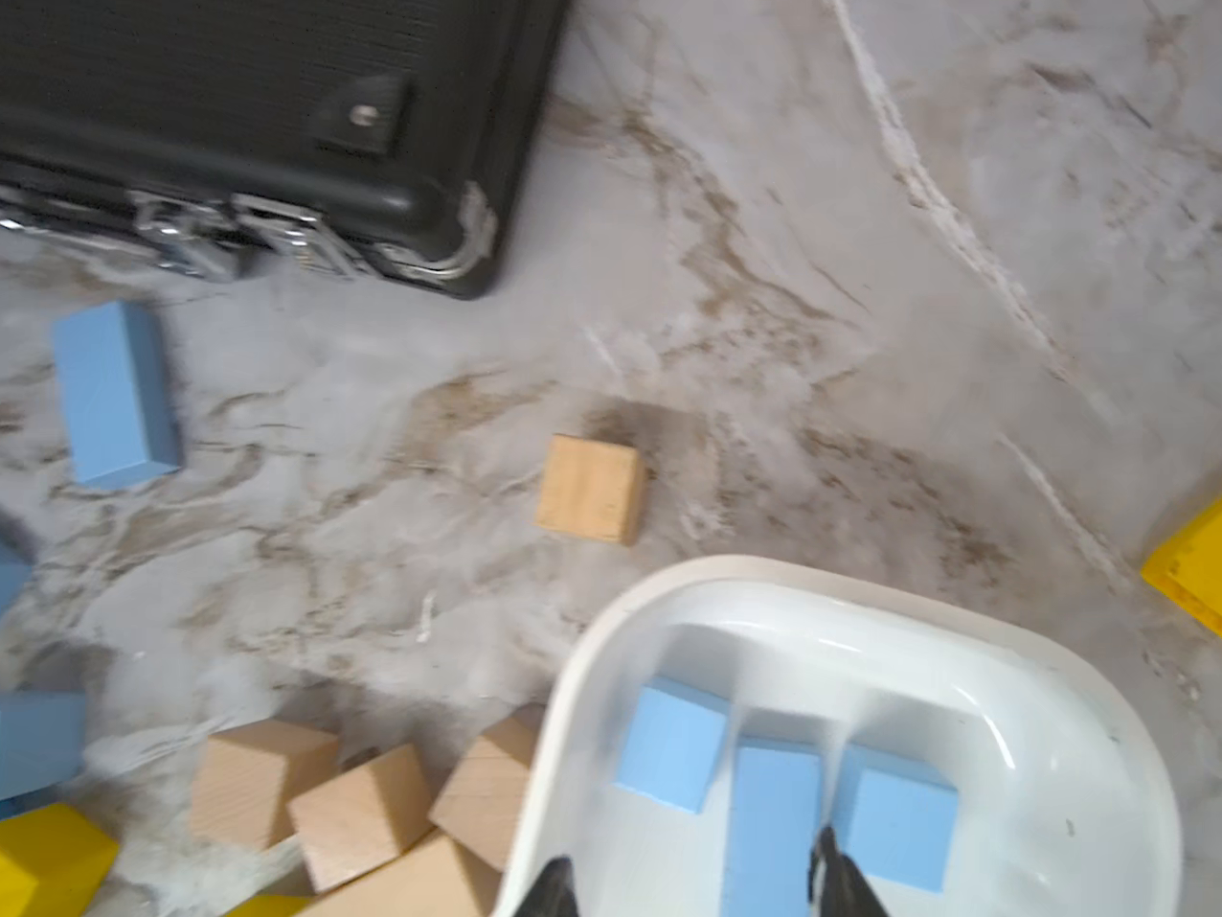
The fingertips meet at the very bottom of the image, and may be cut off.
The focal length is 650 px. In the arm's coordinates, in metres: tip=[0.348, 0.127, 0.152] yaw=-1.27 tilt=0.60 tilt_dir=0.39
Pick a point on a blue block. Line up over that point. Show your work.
Blue block: pixel (774, 825)
Going straight down, the gripper lands at: (724, 753)
Offset right in the image: about 0.016 m
Offset up in the image: about -0.024 m
Image right, in the arm's axes = (cos(yaw), sin(yaw)) = (cos(-1.27), sin(-1.27)) = (0.296, -0.955)
Image up, in the arm's axes = (-sin(yaw), cos(yaw)) = (0.955, 0.296)
Move = offset right * image right + offset up * image up = 0.016 * (0.296, -0.955) + (-0.024) * (0.955, 0.296) = (-0.018, -0.022) m
Target = tip + move = (0.348, 0.127) + (-0.018, -0.022) = (0.330, 0.105) m
Length of the move = sqrt((-0.018)^2 + (-0.022)^2) = 0.028 m
Lined up already (within 0.02 m)? 0.028 >= 0.02, so no
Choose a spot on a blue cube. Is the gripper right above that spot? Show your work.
Blue cube: pixel (110, 357)
Going straight down, the gripper lands at: (724, 753)
Offset right in the image: about -0.229 m
Offset up in the image: about 0.125 m
Image right, in the arm's axes = (cos(yaw), sin(yaw)) = (cos(-1.27), sin(-1.27)) = (0.296, -0.955)
Image up, in the arm's axes = (-sin(yaw), cos(yaw)) = (0.955, 0.296)
Move = offset right * image right + offset up * image up = -0.229 * (0.296, -0.955) + 0.125 * (0.955, 0.296) = (0.052, 0.256) m
Target = tip + move = (0.348, 0.127) + (0.052, 0.256) = (0.400, 0.383) m
Length of the move = sqrt(0.052^2 + 0.256^2) = 0.261 m
Lined up (within 0.02 m)? 0.261 >= 0.02, so no
